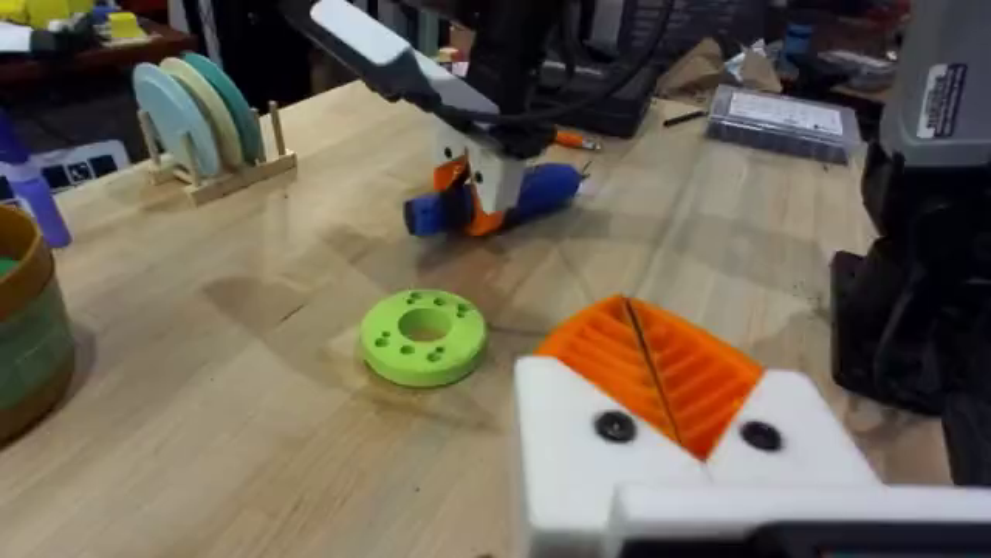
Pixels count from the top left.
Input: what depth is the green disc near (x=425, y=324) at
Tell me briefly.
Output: In camera coordinates, the green disc near (x=425, y=324) has a depth of 42 centimetres.
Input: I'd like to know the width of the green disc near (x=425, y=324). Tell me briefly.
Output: To fit around the green disc near (x=425, y=324), the fingers should spread 9 centimetres.
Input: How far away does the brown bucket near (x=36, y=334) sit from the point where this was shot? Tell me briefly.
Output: From the viewpoint of this photo, the brown bucket near (x=36, y=334) is 32 centimetres away.
